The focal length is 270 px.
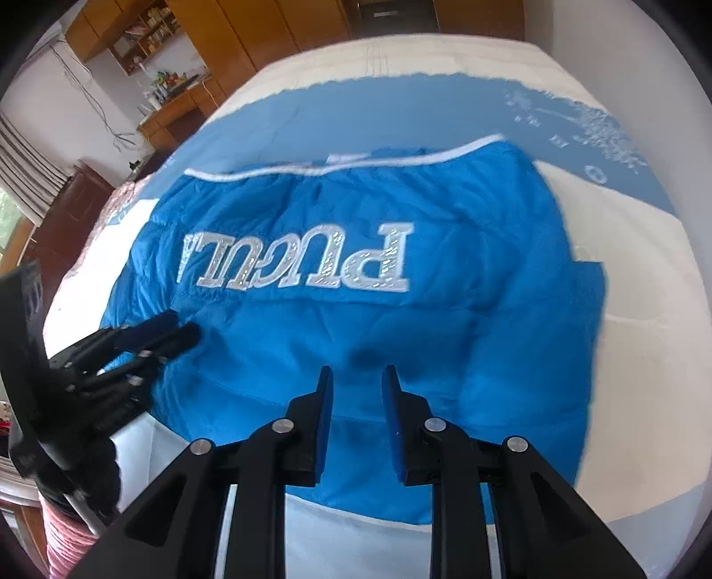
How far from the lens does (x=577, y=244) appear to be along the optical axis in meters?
0.179

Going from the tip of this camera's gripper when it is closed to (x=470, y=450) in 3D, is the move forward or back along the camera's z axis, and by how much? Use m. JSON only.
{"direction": "back", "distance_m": 0.065}

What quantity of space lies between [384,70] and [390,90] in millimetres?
126

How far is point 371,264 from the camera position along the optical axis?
0.164m

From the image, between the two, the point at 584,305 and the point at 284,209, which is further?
the point at 284,209

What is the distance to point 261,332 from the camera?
0.168 metres

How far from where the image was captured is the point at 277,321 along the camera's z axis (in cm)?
16.7

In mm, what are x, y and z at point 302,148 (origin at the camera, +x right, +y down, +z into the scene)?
(-72, -206, 319)

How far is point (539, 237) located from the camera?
143mm

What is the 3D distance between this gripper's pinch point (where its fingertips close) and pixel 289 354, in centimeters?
5.0

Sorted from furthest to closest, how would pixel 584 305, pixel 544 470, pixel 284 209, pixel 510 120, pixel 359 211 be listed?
pixel 510 120, pixel 284 209, pixel 359 211, pixel 584 305, pixel 544 470

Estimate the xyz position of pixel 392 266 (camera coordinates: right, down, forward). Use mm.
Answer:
(21, -21, 160)

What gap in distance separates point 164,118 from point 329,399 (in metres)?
2.975

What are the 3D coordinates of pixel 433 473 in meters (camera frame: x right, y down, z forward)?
(0.022, 0.048, 0.064)

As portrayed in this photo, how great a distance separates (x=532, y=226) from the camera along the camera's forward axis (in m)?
0.146

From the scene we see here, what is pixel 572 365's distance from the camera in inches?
4.49

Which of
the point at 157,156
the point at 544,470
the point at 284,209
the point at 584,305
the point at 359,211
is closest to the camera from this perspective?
the point at 544,470

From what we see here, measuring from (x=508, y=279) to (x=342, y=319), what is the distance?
0.101 metres

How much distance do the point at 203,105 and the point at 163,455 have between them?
2.594 m

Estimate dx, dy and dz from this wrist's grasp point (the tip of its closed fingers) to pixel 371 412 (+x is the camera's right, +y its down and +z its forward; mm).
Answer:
(7, 23, 11)

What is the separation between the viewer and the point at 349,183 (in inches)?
8.01

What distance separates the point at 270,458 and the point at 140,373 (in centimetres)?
11.9

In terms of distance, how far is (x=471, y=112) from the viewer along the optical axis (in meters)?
0.282

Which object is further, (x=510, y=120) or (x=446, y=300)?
(x=510, y=120)

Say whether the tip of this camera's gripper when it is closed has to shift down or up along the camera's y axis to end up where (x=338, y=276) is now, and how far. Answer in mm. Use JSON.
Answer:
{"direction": "up", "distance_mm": 53}

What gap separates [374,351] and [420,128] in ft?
0.945

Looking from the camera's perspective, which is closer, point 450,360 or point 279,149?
point 450,360
